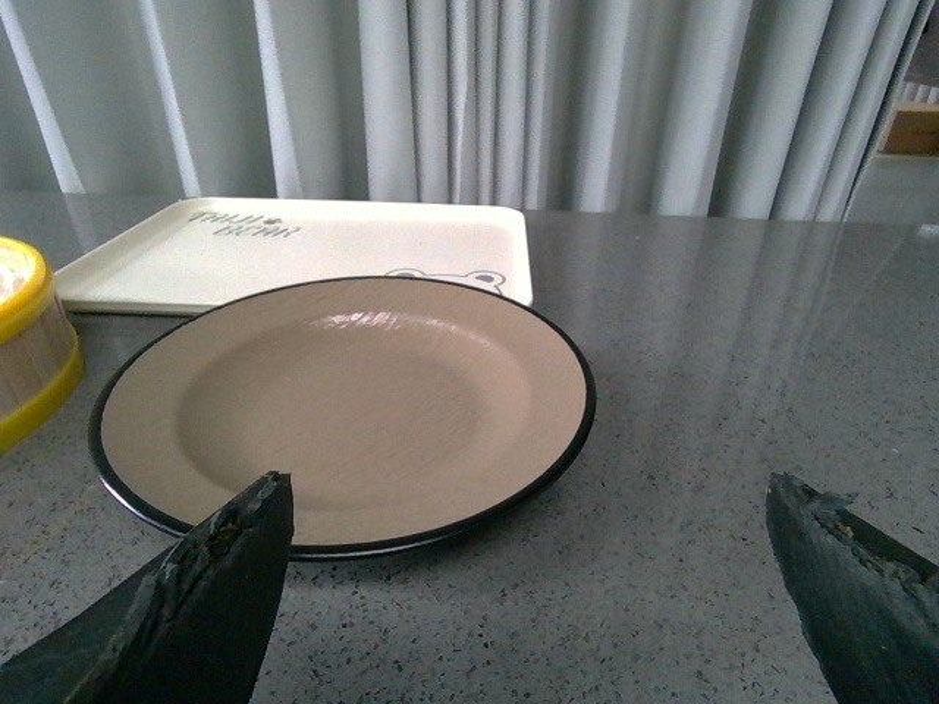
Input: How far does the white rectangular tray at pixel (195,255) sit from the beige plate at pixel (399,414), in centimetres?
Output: 35.3 cm.
